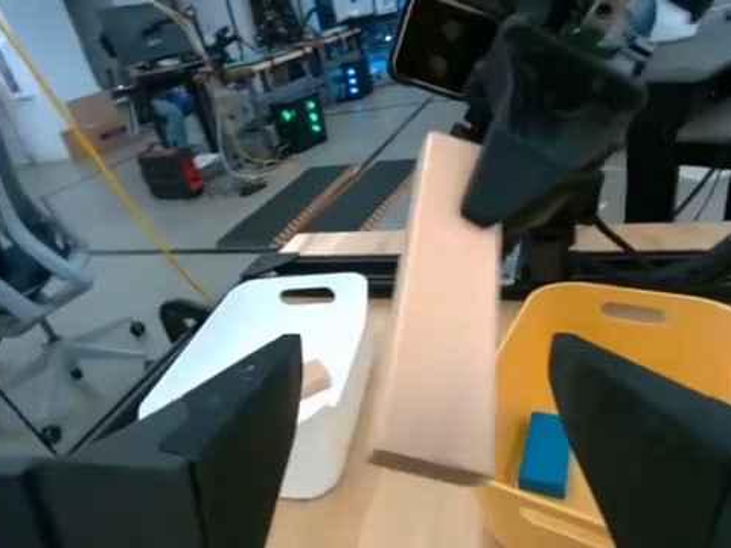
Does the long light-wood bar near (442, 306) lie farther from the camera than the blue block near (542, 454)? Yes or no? No.
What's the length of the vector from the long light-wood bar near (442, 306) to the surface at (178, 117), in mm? 4393
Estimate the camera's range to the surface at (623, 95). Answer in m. 0.179
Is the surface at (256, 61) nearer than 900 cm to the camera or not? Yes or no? Yes.
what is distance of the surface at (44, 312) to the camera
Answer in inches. 67.9
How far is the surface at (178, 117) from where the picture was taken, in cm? 405.7
